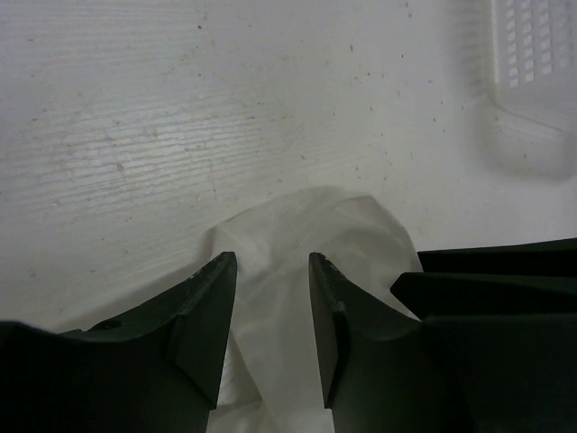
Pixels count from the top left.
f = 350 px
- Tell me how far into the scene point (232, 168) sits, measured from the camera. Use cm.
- about 17.2 cm
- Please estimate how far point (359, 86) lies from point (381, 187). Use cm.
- about 6.7 cm
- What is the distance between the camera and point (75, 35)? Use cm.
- about 13.6 cm
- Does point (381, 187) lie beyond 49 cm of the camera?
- no
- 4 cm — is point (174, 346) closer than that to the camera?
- no
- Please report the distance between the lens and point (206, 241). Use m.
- about 0.164 m
